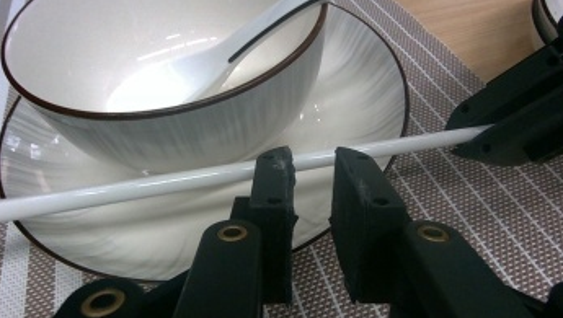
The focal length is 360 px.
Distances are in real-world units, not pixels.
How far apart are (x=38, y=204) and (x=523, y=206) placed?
177mm

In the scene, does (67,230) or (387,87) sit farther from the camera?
(387,87)

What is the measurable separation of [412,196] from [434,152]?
1.14 inches

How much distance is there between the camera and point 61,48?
0.139 metres

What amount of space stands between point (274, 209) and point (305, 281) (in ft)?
0.247

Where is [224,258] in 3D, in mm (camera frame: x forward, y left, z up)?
(61, 10, -17)

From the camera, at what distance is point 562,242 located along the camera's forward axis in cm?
13.9

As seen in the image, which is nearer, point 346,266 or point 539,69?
point 346,266

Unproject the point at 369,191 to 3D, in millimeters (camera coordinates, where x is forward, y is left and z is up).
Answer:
(76, -19, -7)

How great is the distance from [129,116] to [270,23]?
0.061 m

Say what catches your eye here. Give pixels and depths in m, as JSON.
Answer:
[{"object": "white chopstick", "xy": [98, 193], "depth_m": 0.096}]

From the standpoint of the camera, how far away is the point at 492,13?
0.239 metres

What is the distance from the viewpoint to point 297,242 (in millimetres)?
116

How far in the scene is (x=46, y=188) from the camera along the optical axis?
14.8cm

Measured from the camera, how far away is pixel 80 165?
167 millimetres

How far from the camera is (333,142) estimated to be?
6.59 inches

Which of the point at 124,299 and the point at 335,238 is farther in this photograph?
the point at 335,238

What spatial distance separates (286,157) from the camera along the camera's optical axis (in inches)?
3.73
